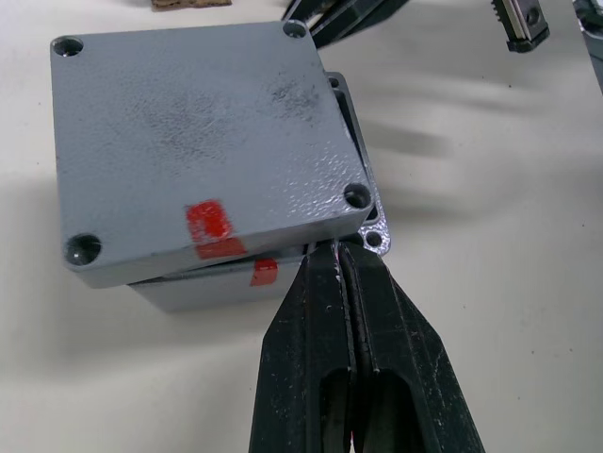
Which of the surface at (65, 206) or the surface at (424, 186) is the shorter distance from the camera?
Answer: When the surface at (65, 206) and the surface at (424, 186) are compared by distance to the camera, the closer is the surface at (65, 206).
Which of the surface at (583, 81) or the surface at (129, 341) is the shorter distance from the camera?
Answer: When the surface at (583, 81) and the surface at (129, 341) are compared by distance to the camera, the closer is the surface at (129, 341).
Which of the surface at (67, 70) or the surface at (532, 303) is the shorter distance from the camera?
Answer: When the surface at (67, 70) and the surface at (532, 303) are compared by distance to the camera, the closer is the surface at (67, 70).
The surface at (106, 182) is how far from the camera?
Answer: Relative to the camera, the surface at (106, 182) sits at a depth of 3.5 inches.
